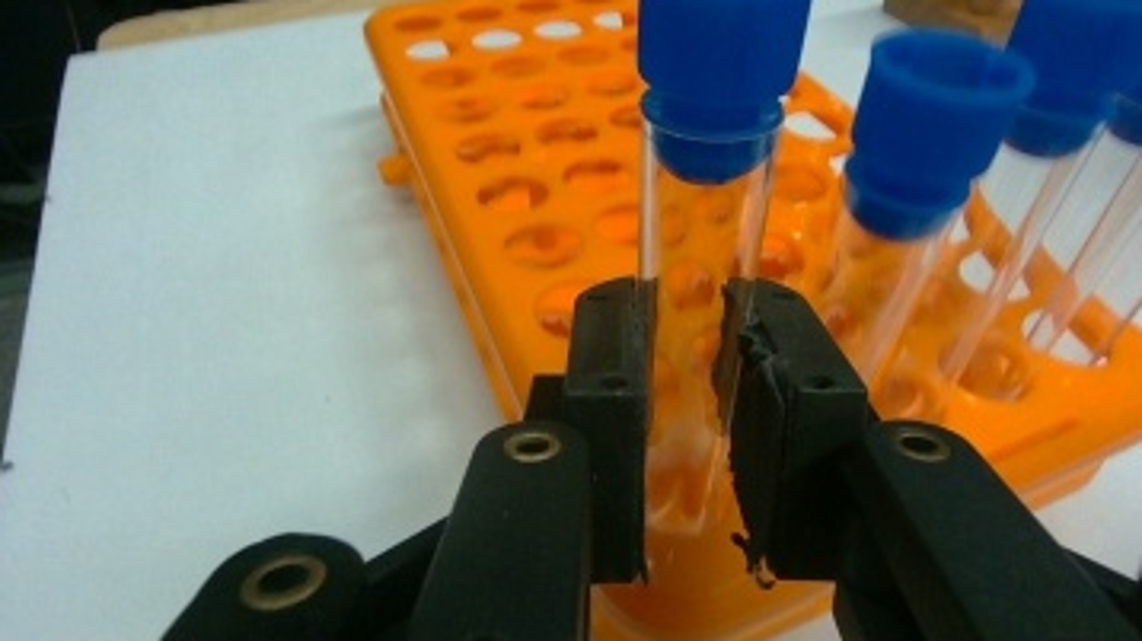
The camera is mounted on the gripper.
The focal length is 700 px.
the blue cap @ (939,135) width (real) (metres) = 0.013
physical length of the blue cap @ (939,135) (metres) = 0.020
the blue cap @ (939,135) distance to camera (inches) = 2.5
